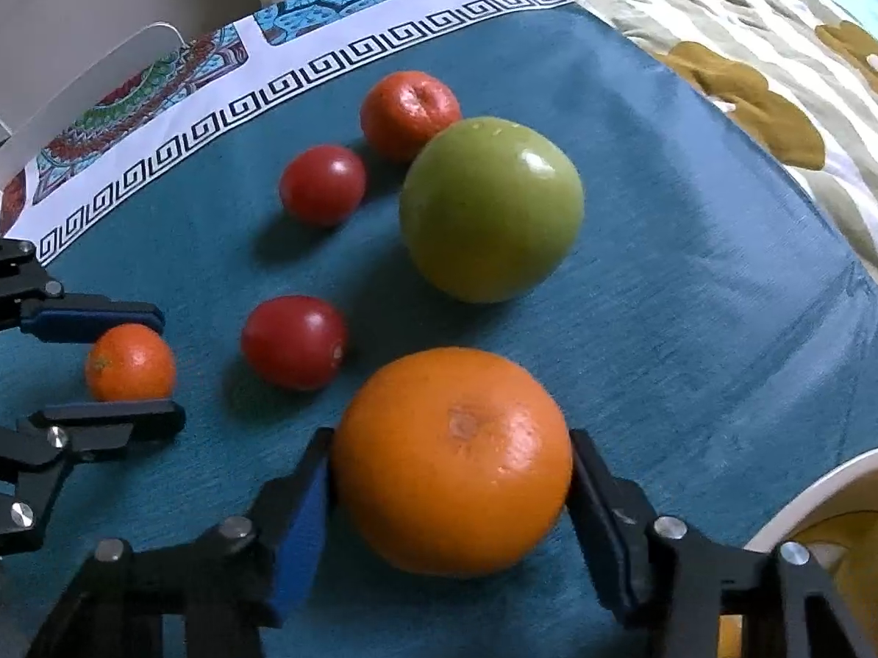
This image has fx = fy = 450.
1. Which image direction, right or left, takes a centred tool away from the blue cloth at (710,328)?
left
2. To slide the blue cloth at (710,328) away from the centre of the photo, which side of it should I push, right or left?
left
